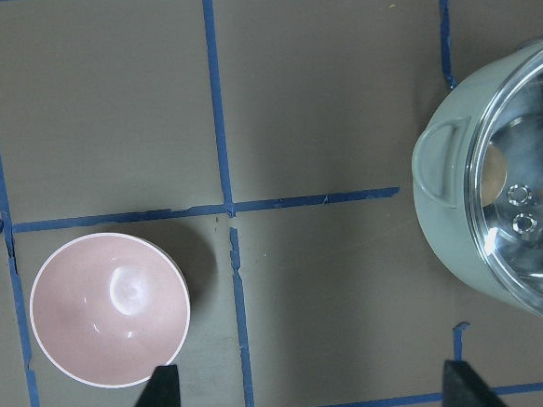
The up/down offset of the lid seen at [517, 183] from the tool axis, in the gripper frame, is 6.5 centimetres up.
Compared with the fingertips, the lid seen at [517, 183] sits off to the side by 23.0 centimetres right.
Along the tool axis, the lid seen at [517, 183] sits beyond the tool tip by 27.8 centimetres.
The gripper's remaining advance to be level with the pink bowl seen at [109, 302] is 29.7 centimetres.
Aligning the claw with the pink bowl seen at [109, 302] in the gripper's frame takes 19.0 centimetres left and 6.2 centimetres down.
